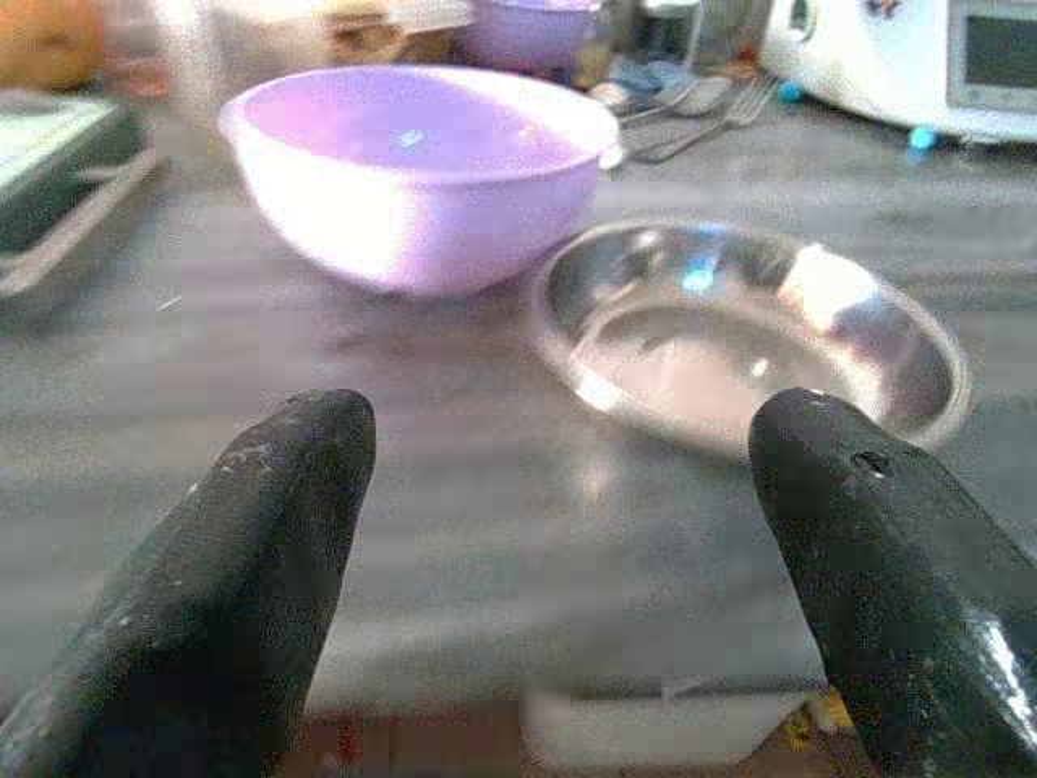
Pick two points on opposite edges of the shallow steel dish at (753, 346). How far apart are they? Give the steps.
Actual size ~ 13.4 cm
Endpoints: (534, 301), (968, 390)
Size in the image = sqrt((968 - 534)**2 + (390 - 301)**2) = 443 px
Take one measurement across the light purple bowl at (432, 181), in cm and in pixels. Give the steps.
Actual size ~ 12.3 cm
Endpoints: (247, 181), (597, 181)
Size in the image = 597 - 247 = 350 px
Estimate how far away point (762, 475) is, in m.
0.098
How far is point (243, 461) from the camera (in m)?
0.072
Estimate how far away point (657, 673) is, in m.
0.155
